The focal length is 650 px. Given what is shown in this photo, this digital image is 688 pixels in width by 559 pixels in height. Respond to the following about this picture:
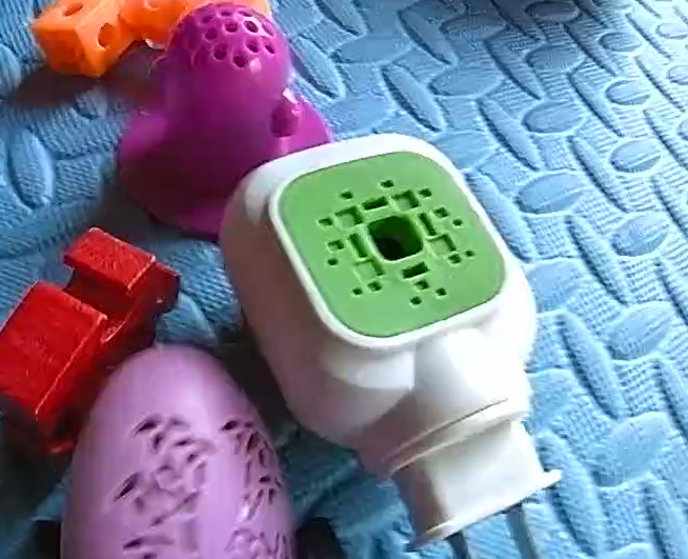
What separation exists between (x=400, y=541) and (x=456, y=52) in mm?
160

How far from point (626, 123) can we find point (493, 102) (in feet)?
0.18

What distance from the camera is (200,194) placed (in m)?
0.16

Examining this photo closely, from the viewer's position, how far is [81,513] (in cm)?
9.3

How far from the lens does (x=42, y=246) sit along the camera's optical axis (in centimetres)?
14.8

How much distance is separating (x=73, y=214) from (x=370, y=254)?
87 millimetres

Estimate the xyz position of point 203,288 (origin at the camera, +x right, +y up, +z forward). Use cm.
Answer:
(-3.3, -0.2, 14.9)

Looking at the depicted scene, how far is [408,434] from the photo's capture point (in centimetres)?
10.2

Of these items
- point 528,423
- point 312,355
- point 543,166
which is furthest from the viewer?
point 543,166

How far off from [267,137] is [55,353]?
74 millimetres

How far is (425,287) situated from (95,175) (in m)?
0.10

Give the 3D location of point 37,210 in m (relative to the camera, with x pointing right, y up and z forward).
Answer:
(-0.079, 0.020, 0.154)

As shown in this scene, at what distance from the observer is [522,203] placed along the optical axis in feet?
0.59

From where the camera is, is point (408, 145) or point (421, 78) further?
point (421, 78)

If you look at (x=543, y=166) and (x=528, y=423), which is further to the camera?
(x=543, y=166)

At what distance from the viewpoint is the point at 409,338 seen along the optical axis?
0.336 ft

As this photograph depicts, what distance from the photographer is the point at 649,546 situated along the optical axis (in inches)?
5.34

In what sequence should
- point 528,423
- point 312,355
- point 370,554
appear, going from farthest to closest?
point 528,423 > point 370,554 > point 312,355

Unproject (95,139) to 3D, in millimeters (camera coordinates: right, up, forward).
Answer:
(-68, 41, 169)

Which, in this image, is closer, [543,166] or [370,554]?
[370,554]

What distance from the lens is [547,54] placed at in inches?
8.80

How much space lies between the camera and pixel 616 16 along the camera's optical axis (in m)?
0.25

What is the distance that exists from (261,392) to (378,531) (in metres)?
0.04
